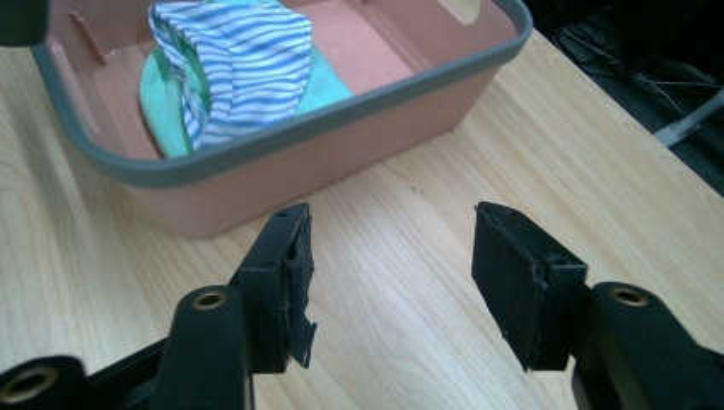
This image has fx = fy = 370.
Can you tell how far pixel (542,135) is from the camera?
[A] 25.9 inches [B] 53.0 inches [C] 12.6 inches [D] 6.2 inches
[C] 12.6 inches

At what distance from the camera does the crumpled blue-and-white striped cloth seen at (243,65) appear?
[A] 39.7 inches [B] 20.1 inches [C] 10.1 inches [D] 5.1 inches
[C] 10.1 inches

Is the separation between pixel (415,120) and the camera under 4 inches?
[A] No [B] Yes
[A] No

depth of pixel (77,236)
[A] 4.4 inches [B] 8.4 inches [C] 16.2 inches
[B] 8.4 inches

